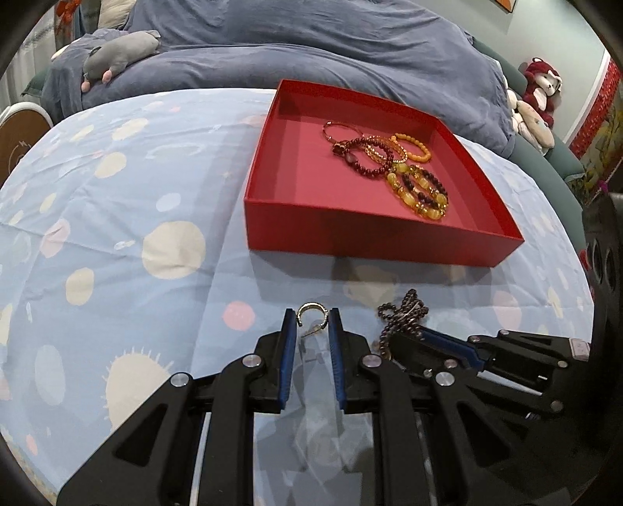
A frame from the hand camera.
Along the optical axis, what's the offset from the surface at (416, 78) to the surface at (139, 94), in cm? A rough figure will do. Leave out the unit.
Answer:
-25
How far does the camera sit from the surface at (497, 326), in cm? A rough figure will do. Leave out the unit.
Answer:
16
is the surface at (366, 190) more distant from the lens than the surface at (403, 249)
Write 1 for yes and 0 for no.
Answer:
1
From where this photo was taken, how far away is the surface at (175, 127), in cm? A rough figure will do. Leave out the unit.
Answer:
24
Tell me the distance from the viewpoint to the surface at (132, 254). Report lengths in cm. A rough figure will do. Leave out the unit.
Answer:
14
